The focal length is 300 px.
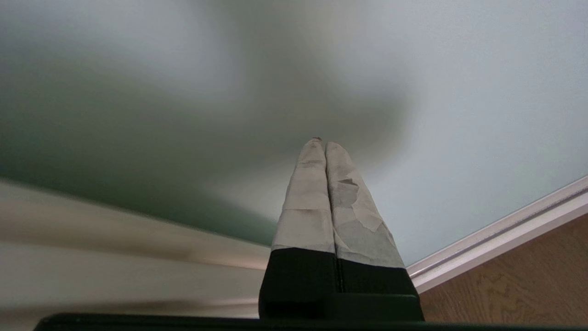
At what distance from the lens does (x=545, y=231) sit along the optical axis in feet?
2.091

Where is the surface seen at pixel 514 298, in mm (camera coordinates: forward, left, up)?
(618, -462, -279)

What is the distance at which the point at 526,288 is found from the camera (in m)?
0.617

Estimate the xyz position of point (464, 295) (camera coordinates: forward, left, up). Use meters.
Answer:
(0.656, -0.377, -0.288)

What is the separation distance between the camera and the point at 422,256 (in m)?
0.656

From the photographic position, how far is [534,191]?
0.553 metres

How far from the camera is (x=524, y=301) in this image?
0.611 metres

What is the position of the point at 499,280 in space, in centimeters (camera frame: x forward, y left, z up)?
(64.1, -44.5, -25.0)

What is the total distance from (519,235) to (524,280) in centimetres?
10.6

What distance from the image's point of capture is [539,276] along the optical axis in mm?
617

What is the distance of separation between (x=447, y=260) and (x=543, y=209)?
0.216 metres

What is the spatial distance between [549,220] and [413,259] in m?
0.279

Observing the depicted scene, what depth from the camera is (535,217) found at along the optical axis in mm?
596

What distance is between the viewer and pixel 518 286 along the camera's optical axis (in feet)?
2.048

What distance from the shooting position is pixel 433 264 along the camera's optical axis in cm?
63.5
